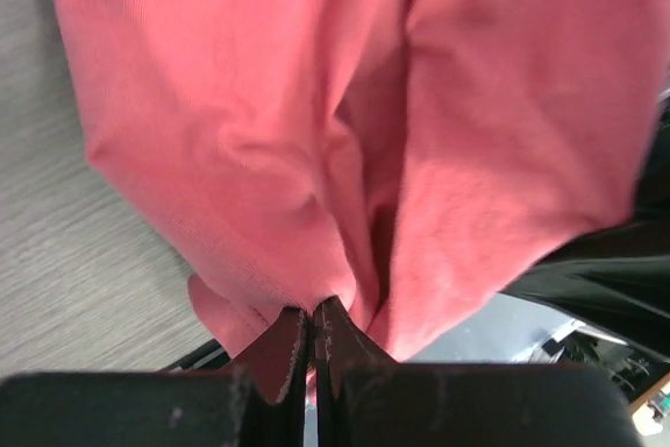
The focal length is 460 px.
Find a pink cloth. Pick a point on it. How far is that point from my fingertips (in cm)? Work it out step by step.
Where the fingertips would meet: at (314, 286), depth ≈ 14.9 cm
Pink cloth: at (293, 106), depth ≈ 17.3 cm
Ahead = object depth − fingertip depth = 17.3 − 14.9 = 2.4 cm
Right of the fingertips ≈ -0.8 cm
Down from the fingertips ≈ -6.5 cm
Distance = √(ahead² + right² + down²) = √(2.4² + (-0.8)² + (-6.5)²) = 7.0 cm
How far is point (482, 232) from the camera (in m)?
0.180
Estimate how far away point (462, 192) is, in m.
0.180
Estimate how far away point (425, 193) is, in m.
0.182
